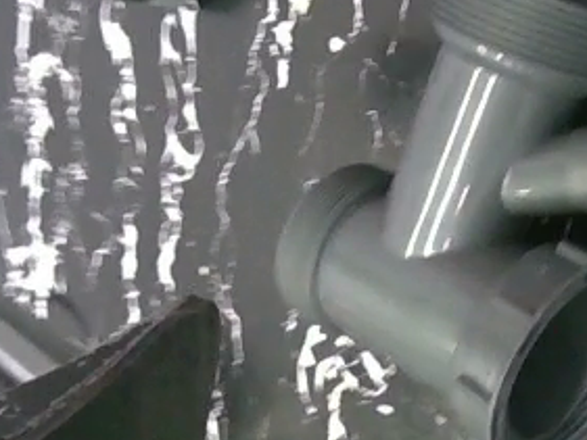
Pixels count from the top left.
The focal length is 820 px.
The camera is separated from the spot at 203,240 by 39.2 centimetres.
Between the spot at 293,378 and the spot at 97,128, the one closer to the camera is the spot at 293,378.
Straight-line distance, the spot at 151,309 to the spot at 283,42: 16.4 centimetres.
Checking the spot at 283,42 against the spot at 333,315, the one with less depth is the spot at 333,315.
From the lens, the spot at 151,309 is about 43.1 centimetres away.
